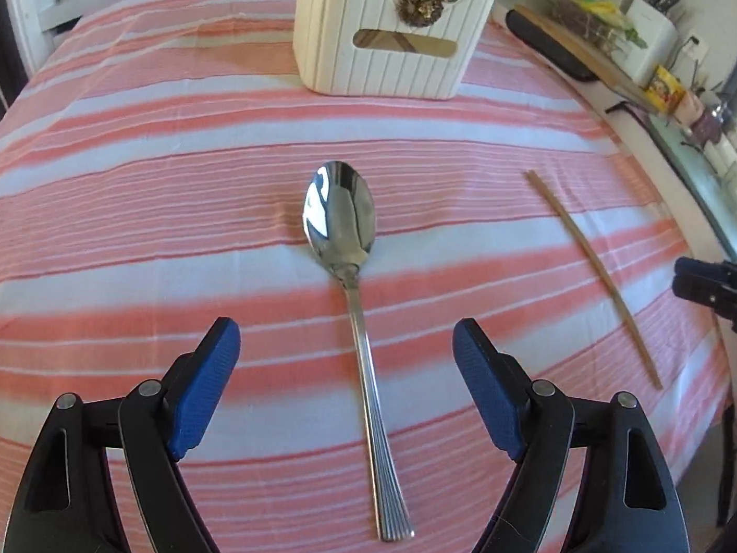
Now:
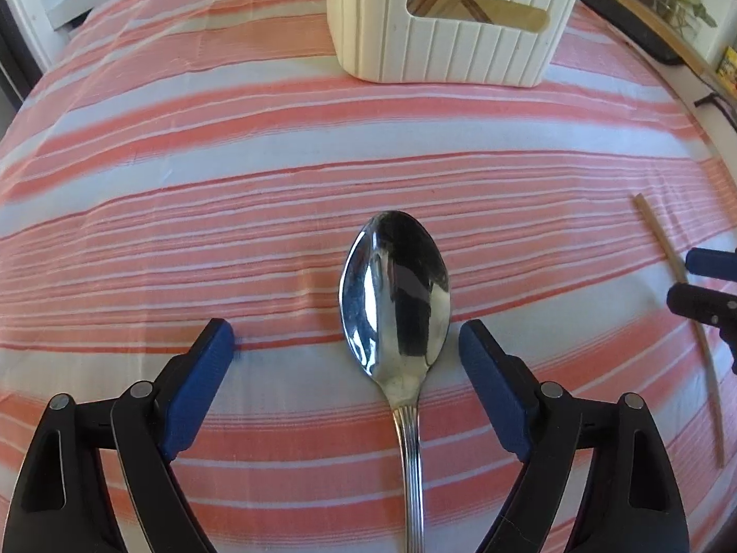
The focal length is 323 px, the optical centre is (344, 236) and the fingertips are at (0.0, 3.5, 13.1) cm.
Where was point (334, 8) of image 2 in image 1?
[300, 39]
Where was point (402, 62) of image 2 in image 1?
[347, 81]
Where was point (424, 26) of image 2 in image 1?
[364, 55]
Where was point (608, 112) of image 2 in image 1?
[513, 117]
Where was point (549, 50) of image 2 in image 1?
[458, 71]
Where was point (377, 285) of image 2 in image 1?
[327, 201]
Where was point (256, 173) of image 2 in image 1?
[244, 147]
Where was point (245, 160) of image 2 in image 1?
[236, 139]
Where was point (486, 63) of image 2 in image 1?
[409, 81]
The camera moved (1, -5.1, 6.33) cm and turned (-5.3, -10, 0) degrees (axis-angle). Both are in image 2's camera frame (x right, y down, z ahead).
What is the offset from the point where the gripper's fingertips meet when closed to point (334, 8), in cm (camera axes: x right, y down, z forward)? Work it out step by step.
Match in image 1: (300, 39)
Lens distortion: too large to triangulate
Depth ≈ 18.0 cm
Right of the camera ≈ -0.7 cm
Down from the camera ≈ -15.6 cm
From the fingertips = (right, down, depth) - fingertips = (-0.7, -15.6, 18.0) - (0.0, 3.5, 13.1) = (-0.7, -19.1, 4.9) cm
Would closing now pinch that exact spot? no
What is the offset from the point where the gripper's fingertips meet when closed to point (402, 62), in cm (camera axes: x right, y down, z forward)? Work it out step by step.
Match in image 1: (347, 81)
Lens distortion: large, but it has little effect on this depth
Without the rotation = (347, 81) rotated by (5.3, 10, 0) degrees = (406, 39)
Shift in y = 39 - 62 = -23 px
Pixels from centre = 39 - 236 = -197 px
Depth = (focal length * move down - pixels from centre * move ahead) / shift = (323 * (-5.1) - (-197) * 6.33) / (-23) = (-1647.3 - (-1247.01)) / (-23) = -400.29 / (-23) = 17.4 cm
Right of the camera ≈ 3.6 cm
Down from the camera ≈ -10.6 cm
From the fingertips = (right, down, depth) - fingertips = (3.6, -10.6, 17.4) - (0.0, 3.5, 13.1) = (3.6, -14.1, 4.3) cm
Would closing now pinch that exact spot? no
